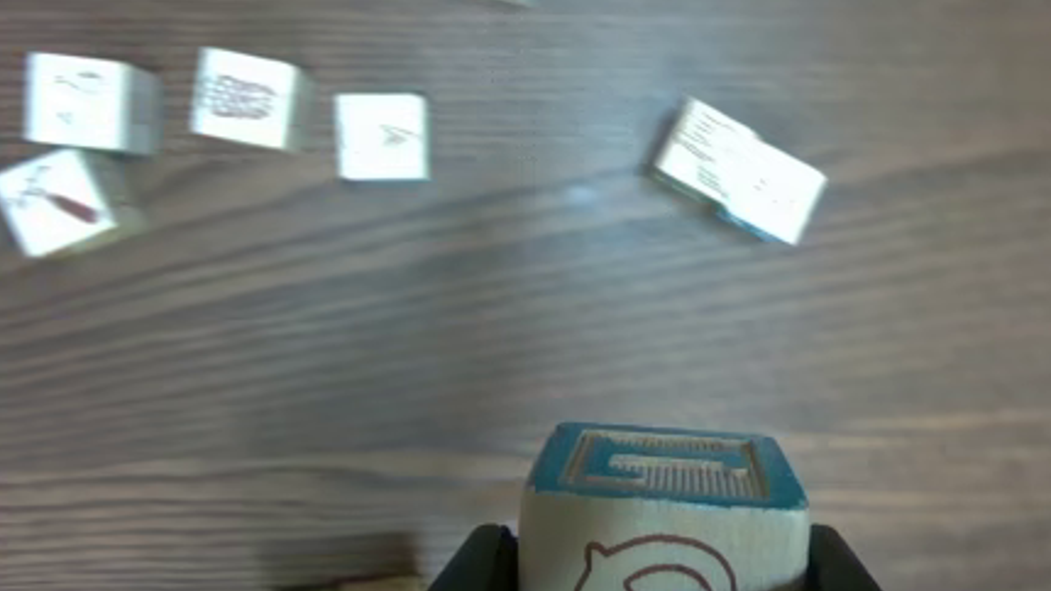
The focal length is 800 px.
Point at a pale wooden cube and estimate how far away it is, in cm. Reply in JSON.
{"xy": [663, 514], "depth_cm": 7.9}
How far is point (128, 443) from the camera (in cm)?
31.1
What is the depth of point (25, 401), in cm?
30.5
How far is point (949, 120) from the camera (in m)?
0.348
